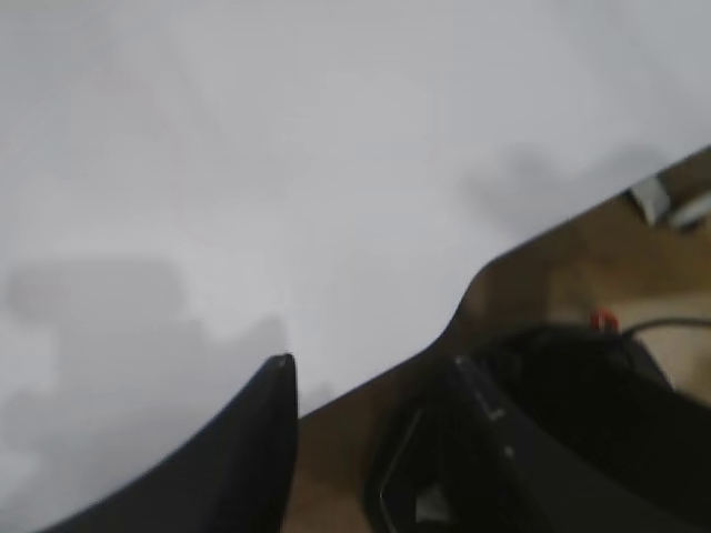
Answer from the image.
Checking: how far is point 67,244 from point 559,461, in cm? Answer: 26.3 cm
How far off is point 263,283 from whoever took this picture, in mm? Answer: 273 mm
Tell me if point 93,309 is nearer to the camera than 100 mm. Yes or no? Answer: no
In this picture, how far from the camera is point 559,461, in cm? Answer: 7.8 cm
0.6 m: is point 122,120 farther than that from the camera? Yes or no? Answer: no
